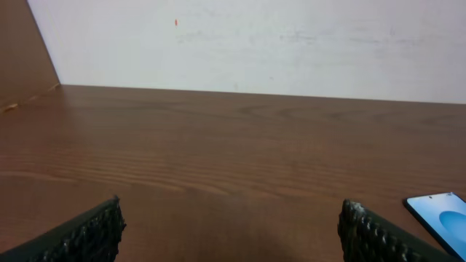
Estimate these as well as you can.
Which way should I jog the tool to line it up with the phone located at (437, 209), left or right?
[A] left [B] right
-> B
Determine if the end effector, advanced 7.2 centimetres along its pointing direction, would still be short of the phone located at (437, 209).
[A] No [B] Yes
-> B
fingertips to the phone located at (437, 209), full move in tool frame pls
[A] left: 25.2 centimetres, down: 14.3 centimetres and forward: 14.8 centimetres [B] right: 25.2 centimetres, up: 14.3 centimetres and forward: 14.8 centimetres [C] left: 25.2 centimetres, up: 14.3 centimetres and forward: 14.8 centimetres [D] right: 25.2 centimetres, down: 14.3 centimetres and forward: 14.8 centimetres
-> D
